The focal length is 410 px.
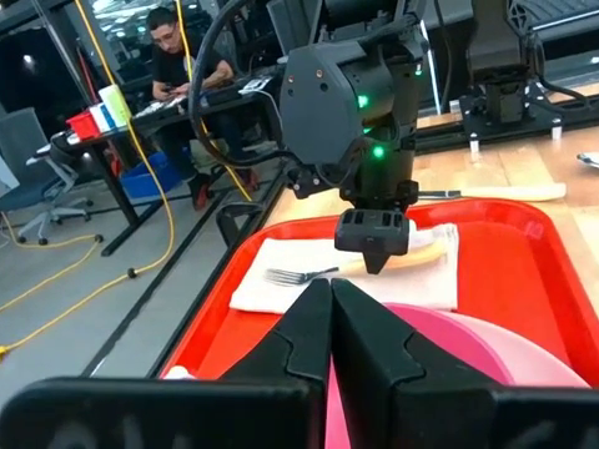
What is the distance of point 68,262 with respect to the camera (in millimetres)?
2960

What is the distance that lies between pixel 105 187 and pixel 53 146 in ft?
5.50

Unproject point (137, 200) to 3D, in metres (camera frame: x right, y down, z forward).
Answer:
(-1.432, -0.215, 3.500)

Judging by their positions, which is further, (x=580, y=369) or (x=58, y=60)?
(x=58, y=60)

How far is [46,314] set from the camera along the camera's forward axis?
2402mm

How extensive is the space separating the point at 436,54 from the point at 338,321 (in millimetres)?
959

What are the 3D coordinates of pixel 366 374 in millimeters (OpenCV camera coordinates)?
(12, 26, 71)

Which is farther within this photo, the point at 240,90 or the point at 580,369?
the point at 240,90

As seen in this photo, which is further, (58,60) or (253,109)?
(58,60)

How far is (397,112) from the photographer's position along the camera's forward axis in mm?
322

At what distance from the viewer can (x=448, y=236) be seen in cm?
44.9

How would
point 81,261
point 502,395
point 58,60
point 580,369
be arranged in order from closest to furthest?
point 502,395 < point 580,369 < point 81,261 < point 58,60

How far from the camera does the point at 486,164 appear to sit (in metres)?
0.59

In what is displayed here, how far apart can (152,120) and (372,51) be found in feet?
6.94

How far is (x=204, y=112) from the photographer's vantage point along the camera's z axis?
6.543ft

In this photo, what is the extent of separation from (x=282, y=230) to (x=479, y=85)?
1.257 feet

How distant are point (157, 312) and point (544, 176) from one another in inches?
77.46

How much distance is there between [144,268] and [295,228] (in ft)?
7.37

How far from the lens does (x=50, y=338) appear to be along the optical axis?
2.17 meters

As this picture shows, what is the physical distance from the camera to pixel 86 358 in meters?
1.93

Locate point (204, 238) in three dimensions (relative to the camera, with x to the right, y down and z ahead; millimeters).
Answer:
(-640, 96, 2671)

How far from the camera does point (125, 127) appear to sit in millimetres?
2232

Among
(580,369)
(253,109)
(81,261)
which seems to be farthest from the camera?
(81,261)
